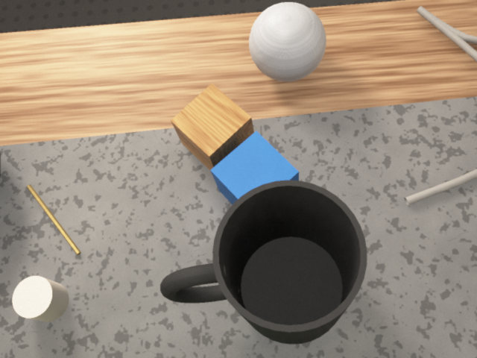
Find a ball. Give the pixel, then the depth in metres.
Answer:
(287, 42), 0.348 metres

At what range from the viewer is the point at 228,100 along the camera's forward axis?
349 mm

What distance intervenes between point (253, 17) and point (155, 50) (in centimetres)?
8.6

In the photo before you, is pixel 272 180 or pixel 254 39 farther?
pixel 254 39

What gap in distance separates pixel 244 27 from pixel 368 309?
241 mm

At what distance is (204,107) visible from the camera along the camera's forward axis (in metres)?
0.35

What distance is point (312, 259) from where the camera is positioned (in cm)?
33.9

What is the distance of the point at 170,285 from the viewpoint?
26.1 centimetres

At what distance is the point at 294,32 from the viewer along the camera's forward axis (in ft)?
1.14

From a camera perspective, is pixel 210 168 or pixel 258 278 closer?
pixel 258 278

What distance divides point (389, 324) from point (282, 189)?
5.25 inches

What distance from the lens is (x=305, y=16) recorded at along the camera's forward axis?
35.1cm

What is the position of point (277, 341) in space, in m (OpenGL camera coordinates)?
(0.025, -0.105, -0.327)

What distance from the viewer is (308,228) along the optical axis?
318 mm

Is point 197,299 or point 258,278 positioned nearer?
point 197,299

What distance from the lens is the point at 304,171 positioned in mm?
366

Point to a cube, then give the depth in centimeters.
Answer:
[212,126], 34.3 centimeters

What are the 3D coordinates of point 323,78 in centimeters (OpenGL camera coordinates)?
(6.6, 7.8, -39.4)

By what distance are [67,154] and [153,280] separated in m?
0.12
